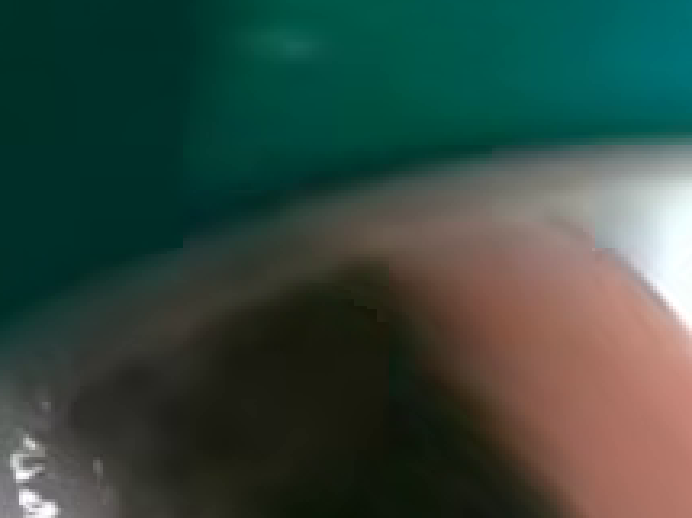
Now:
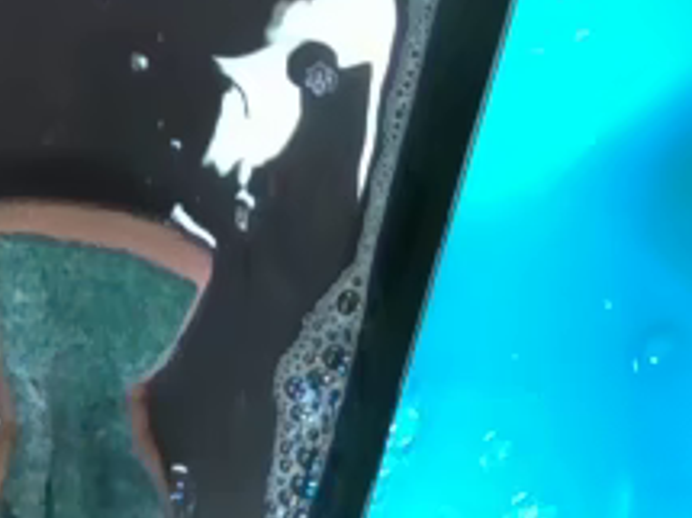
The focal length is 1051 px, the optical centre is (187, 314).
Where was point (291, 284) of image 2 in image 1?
out of view
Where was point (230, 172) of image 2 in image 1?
out of view
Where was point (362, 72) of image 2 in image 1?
out of view
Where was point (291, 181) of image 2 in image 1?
out of view
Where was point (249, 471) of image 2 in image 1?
out of view
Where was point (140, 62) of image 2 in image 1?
out of view
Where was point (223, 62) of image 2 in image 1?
out of view
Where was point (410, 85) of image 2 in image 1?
out of view
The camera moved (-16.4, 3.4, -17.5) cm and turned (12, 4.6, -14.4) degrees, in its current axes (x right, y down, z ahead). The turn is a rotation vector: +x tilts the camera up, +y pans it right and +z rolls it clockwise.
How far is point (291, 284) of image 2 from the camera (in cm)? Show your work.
Same point in image 1: out of view, so can't triangulate
Estimated depth ≈ 26.4 cm
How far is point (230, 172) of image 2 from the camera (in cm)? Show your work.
Same point in image 1: out of view, so can't triangulate
Estimated depth ≈ 25.7 cm
